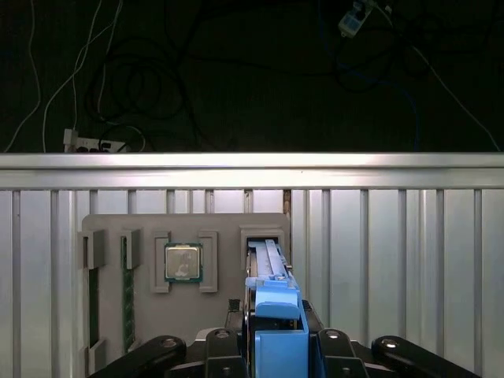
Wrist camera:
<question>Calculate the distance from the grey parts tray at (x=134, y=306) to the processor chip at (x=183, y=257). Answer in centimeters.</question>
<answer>7.4 centimeters</answer>
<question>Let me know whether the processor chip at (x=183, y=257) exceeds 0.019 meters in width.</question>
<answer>yes</answer>
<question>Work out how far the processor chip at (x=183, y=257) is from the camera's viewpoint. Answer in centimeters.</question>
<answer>29.9 centimeters</answer>
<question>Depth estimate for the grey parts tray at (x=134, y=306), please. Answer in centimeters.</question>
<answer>31.0 centimeters</answer>
